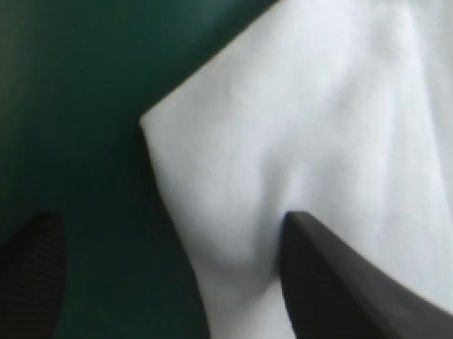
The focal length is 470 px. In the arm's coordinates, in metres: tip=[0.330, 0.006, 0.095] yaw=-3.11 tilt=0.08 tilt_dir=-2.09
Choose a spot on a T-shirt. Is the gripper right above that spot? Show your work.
T-shirt: pixel (333, 114)
Spot straight below the gripper: (176, 224)
Gap right in the image ≈ 0.044 m
Gap up in the image ≈ 0.029 m
Image right, in the arm's axes = (cos(yaw), sin(yaw)) = (cos(-3.11), sin(-3.11)) = (-1.000, -0.032)
Image up, in the arm's axes = (-sin(yaw), cos(yaw)) = (0.032, -1.000)
Move = gap right × image right + gap up × image up = 0.044 × (-1.000, -0.032) + 0.029 × (0.032, -1.000) = (-0.043, -0.030) m
Goal = tip + move = (0.330, 0.006) + (-0.043, -0.030) = (0.287, -0.024) m
Distance to move = √((-0.043)² + (-0.030)²) = 0.052 m
Lined up (within 0.02 m)? 0.052 ≥ 0.02, so no
